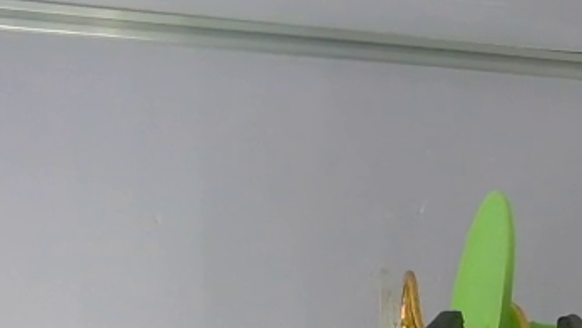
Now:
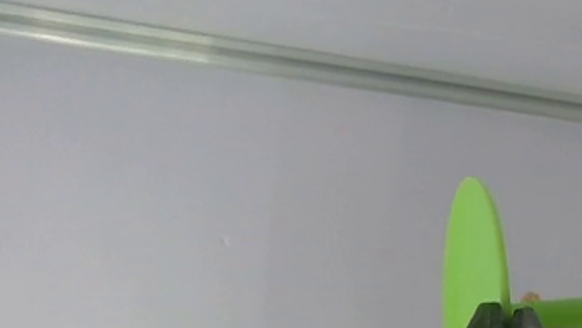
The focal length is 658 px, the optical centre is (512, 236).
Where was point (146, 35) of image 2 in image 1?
[45, 12]
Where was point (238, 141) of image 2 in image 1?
[158, 117]
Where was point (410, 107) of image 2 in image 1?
[334, 70]
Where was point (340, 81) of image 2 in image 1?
[258, 47]
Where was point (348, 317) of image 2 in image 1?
[291, 285]
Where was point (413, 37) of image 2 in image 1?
[321, 1]
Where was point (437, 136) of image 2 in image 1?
[364, 97]
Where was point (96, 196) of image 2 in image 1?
[15, 184]
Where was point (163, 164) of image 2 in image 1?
[82, 146]
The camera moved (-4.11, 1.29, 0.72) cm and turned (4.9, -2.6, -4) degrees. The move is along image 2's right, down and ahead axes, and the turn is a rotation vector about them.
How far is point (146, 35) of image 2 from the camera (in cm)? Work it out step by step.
Same point in image 1: (45, 12)
Lens distortion: too large to triangulate
Estimated depth: about 71.2 cm
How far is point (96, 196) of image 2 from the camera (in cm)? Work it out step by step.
Same point in image 1: (15, 184)
Lens distortion: too large to triangulate
Estimated depth: about 73.4 cm
